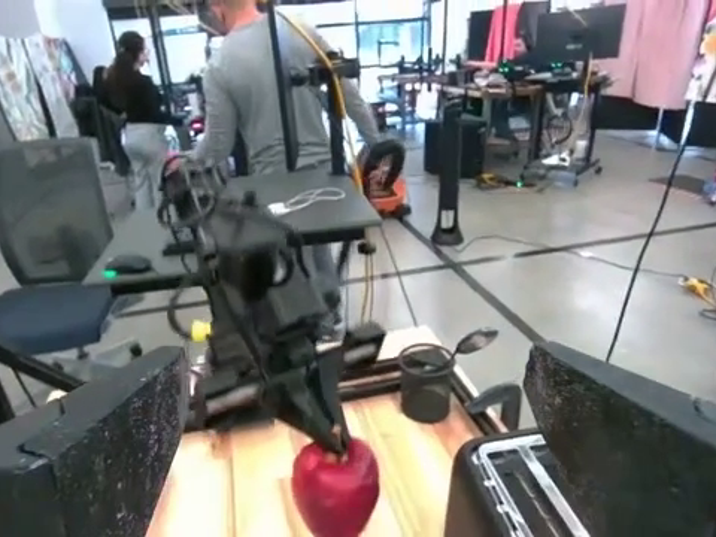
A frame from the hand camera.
How big is the depth gap between the spot at pixel (387, 48) and the table at (316, 218), in m? A rough figure will do. Format: JSON Answer: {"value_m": 3.7}
How far does the camera sit from the spot at pixel (220, 175), in m? A rough figure will do. Format: JSON Answer: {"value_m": 0.6}
Depth estimate for the spot at pixel (184, 42), please. Use m. A rough figure will do. Format: JSON Answer: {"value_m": 4.3}
